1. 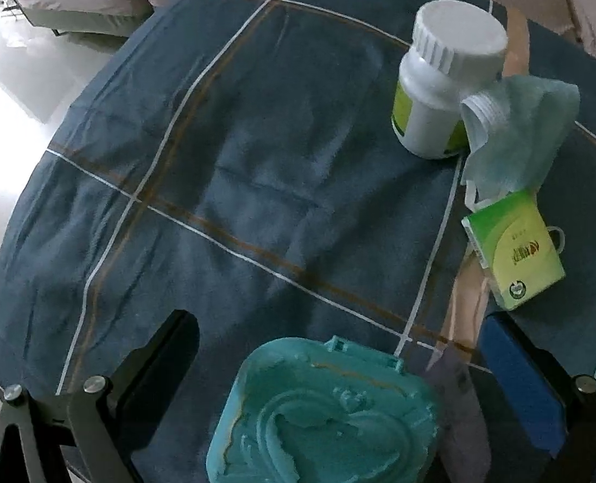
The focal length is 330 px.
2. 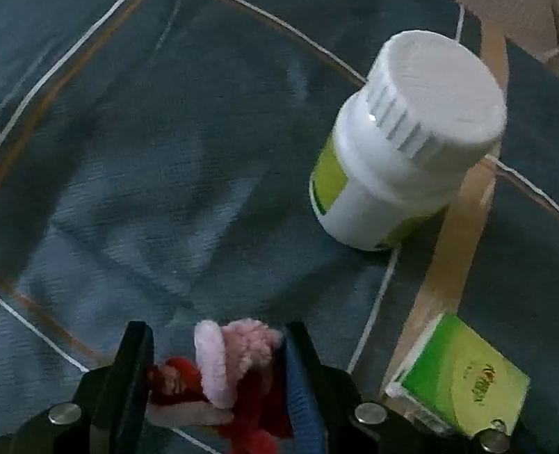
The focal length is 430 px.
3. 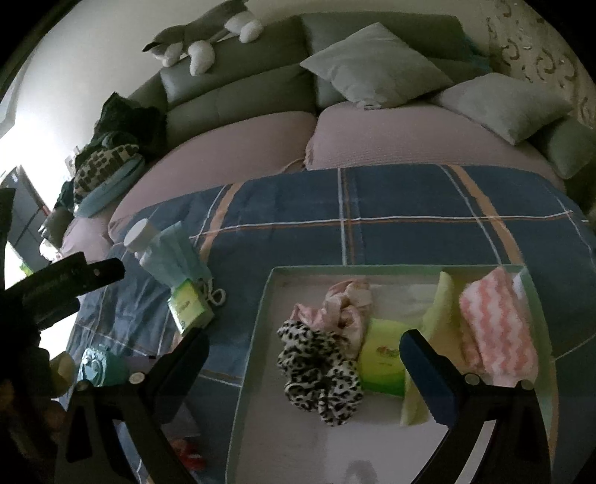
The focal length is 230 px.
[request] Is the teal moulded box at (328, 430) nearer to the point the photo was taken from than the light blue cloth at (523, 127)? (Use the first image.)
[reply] yes
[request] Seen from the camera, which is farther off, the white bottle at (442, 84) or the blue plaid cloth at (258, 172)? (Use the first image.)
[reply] the blue plaid cloth
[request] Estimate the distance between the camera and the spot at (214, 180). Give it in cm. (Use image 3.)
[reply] 50.0 cm
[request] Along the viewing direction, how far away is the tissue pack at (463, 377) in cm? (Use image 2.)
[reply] 17.5 cm
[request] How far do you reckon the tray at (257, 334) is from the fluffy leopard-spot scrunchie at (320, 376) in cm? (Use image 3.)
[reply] 7.3 cm
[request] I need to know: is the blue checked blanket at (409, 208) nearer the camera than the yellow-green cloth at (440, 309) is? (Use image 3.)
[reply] no
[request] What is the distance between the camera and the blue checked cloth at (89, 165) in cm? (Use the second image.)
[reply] 19.0 cm
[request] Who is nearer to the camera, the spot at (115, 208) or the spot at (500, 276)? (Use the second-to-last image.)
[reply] the spot at (115, 208)
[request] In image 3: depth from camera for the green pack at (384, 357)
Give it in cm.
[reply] 16.7 cm
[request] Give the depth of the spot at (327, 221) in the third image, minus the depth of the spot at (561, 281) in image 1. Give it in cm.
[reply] 13.1 cm
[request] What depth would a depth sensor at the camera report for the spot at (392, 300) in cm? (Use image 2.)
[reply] 20.6 cm
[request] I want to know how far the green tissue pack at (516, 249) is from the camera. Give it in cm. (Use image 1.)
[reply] 16.8 cm
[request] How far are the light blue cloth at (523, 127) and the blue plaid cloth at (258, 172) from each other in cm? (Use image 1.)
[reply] 16.6 cm
